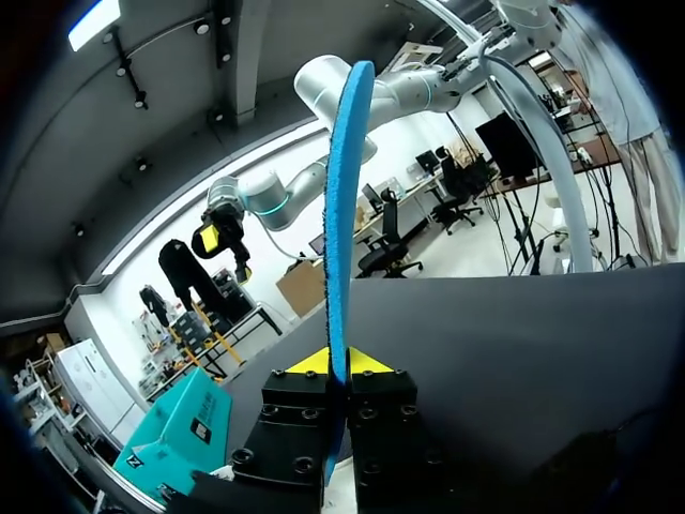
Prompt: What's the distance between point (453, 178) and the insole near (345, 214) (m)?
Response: 3.16 meters

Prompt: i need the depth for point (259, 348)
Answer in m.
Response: 2.98 meters

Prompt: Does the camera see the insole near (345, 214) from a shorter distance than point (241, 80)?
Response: Yes

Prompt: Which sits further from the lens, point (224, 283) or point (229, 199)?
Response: Point (224, 283)

